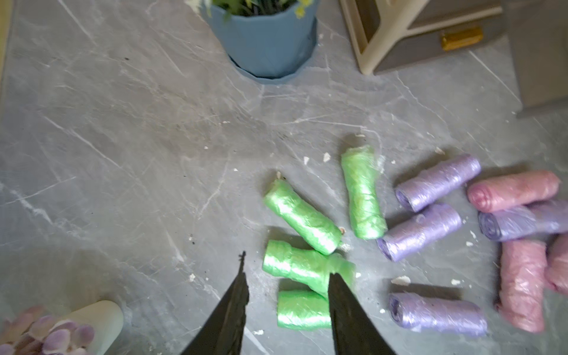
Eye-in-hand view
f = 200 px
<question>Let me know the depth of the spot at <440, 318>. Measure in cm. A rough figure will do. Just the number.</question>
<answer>24</answer>
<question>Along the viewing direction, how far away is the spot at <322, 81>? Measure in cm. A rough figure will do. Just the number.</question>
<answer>29</answer>
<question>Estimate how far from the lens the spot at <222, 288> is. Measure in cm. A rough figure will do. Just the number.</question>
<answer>26</answer>
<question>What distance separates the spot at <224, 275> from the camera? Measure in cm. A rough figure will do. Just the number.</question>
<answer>26</answer>
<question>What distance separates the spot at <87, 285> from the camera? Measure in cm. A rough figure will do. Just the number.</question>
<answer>26</answer>
